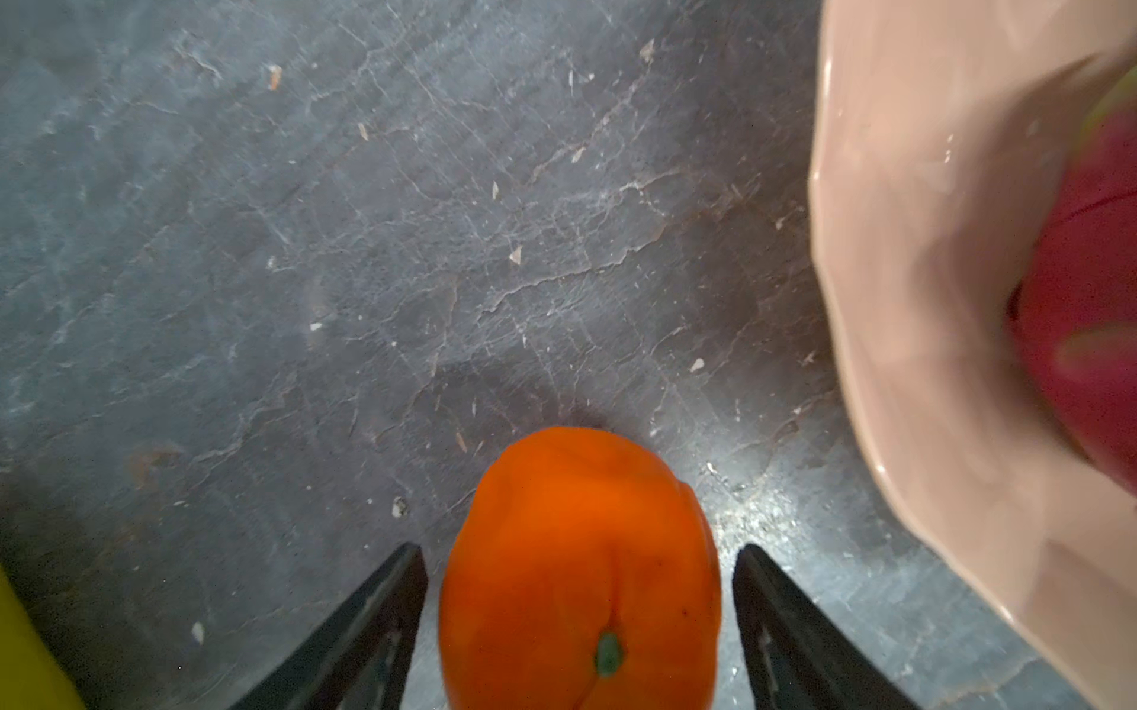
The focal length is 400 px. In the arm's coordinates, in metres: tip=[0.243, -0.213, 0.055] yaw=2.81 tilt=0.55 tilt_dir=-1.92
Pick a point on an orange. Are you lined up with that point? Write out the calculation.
Orange: pixel (578, 491)
Going straight down, the gripper lands at: (569, 574)
Offset right in the image: about 0.001 m
Offset up in the image: about 0.022 m
Image right, in the arm's axes = (cos(yaw), sin(yaw)) = (cos(2.81), sin(2.81)) = (-0.946, 0.326)
Image up, in the arm's axes = (-sin(yaw), cos(yaw)) = (-0.326, -0.946)
Move = offset right * image right + offset up * image up = 0.001 * (-0.946, 0.326) + 0.022 * (-0.326, -0.946) = (-0.008, -0.020) m
Target = tip + move = (0.243, -0.213) + (-0.008, -0.020) = (0.235, -0.233) m
Length of the move = sqrt((-0.008)^2 + (-0.020)^2) = 0.022 m
Lined up (within 0.02 m)? 0.022 >= 0.02, so no
